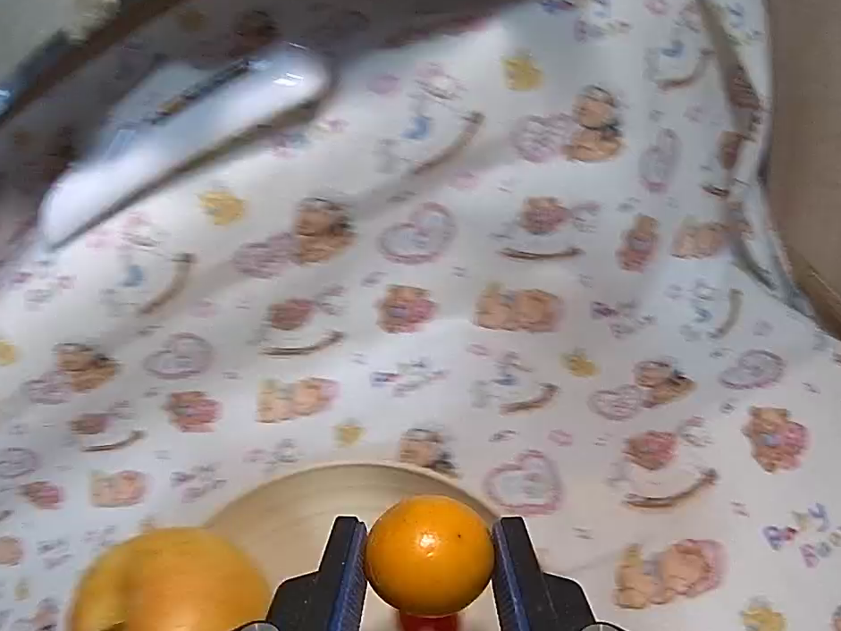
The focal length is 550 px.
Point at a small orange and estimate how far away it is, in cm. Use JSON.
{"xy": [429, 554], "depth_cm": 10.5}
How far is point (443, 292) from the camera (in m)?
0.281
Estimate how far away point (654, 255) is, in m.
0.281
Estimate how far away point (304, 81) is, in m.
0.167
